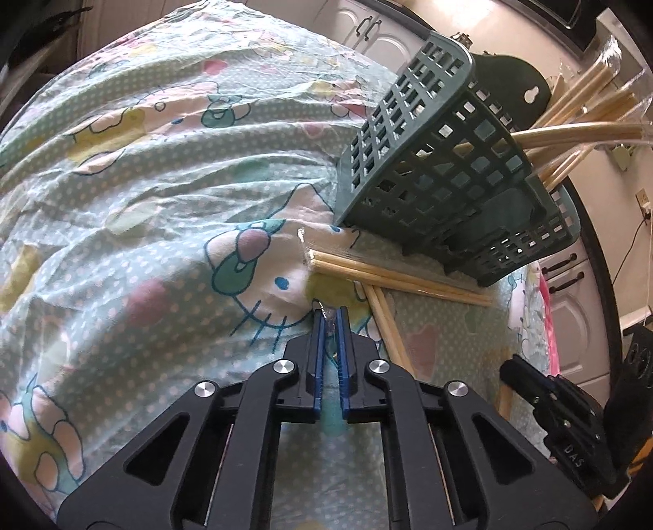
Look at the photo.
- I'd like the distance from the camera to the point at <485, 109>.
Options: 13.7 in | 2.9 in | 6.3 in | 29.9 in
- 2.9 in
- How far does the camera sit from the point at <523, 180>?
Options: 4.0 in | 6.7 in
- 4.0 in
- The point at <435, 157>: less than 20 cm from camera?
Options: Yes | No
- Yes
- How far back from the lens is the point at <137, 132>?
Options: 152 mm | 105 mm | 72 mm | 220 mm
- 105 mm
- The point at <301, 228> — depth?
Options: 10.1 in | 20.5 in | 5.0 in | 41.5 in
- 5.0 in
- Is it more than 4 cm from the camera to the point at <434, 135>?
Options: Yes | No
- Yes
